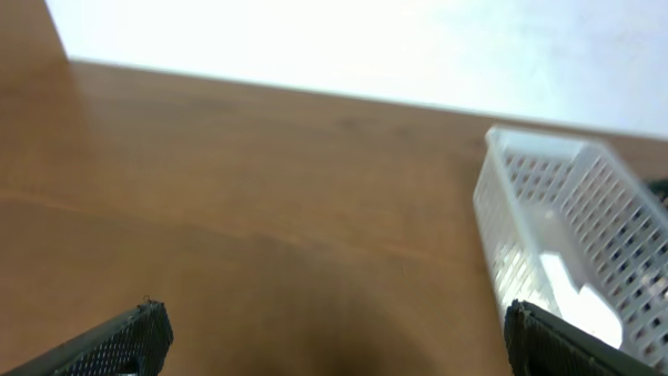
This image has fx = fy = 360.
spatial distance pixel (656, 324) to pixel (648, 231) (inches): 3.0
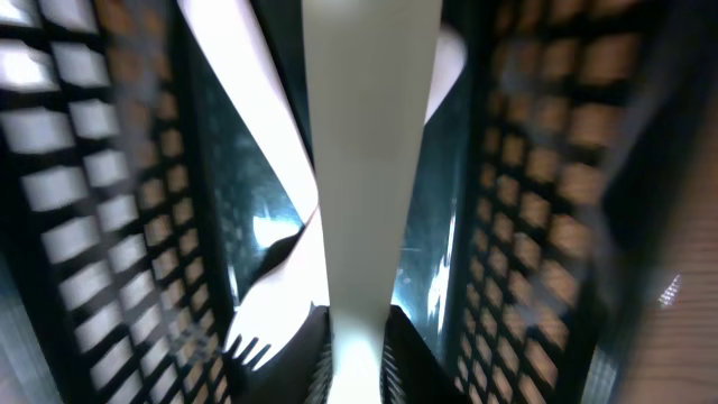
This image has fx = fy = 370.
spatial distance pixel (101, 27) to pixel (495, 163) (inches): 4.6
